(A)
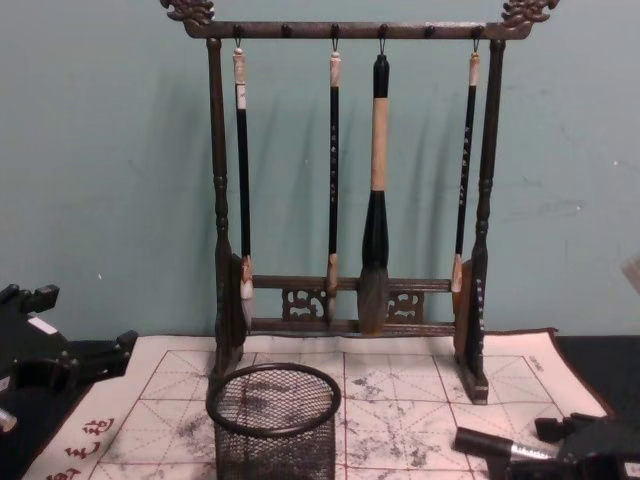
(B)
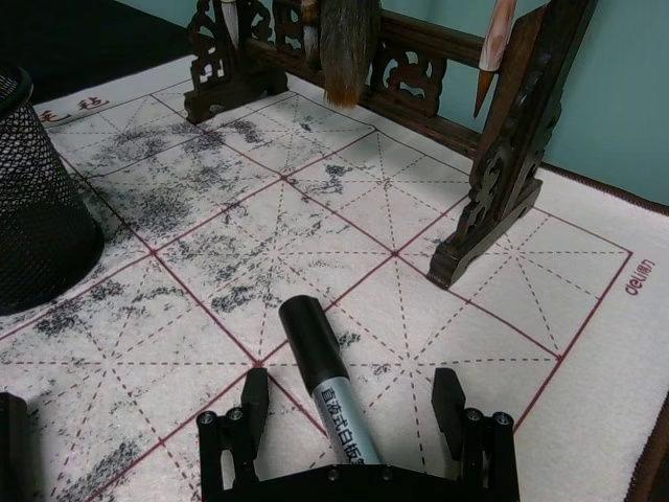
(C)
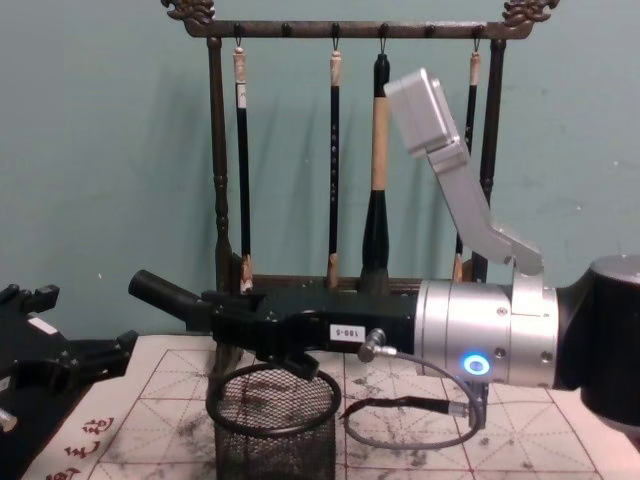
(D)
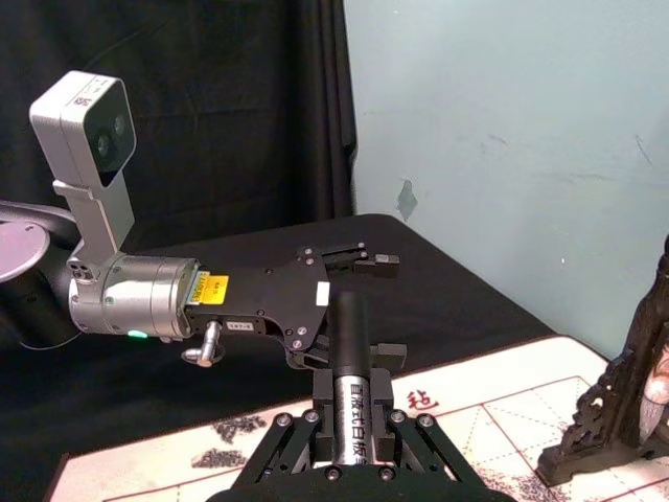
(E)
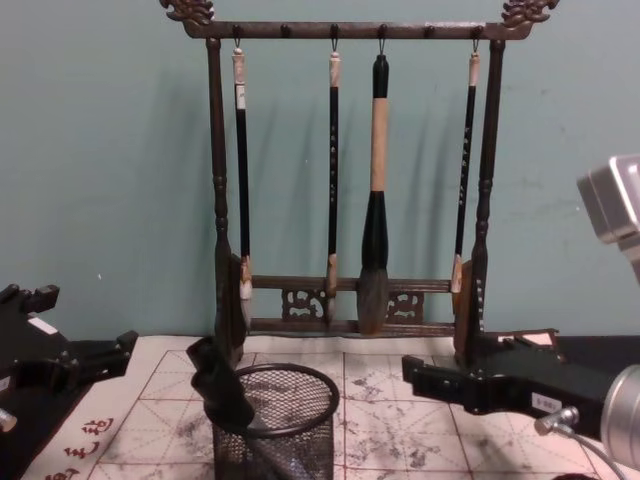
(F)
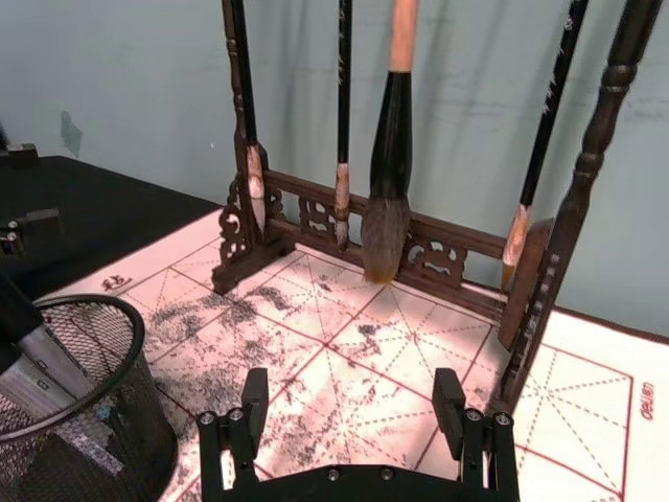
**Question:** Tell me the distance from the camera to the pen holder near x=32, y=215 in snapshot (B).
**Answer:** 7.8 in

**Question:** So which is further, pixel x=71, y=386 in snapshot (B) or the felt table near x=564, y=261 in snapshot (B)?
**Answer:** The felt table near x=564, y=261 in snapshot (B)

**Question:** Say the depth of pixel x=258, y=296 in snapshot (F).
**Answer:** 15.1 in

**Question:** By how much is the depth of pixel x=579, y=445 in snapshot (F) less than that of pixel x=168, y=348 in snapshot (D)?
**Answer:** 8.1 in

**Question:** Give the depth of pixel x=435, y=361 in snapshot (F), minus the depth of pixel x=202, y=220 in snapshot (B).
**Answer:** 1.9 in

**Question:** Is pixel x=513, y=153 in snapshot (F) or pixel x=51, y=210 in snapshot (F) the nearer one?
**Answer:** Pixel x=51, y=210 in snapshot (F)

